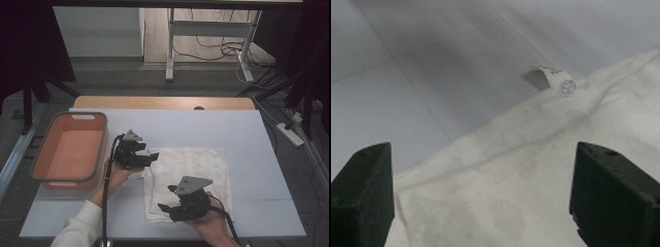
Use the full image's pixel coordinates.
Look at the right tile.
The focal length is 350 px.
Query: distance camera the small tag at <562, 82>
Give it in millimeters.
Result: Maybe 237 mm.
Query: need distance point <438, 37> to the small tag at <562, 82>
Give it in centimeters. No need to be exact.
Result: approx 10 cm
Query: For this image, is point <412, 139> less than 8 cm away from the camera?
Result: no
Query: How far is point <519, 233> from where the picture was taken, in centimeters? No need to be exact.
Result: Estimated at 17 cm.
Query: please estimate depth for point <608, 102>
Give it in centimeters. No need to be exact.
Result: It's 23 cm away.
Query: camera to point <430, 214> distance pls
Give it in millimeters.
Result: 173 mm.
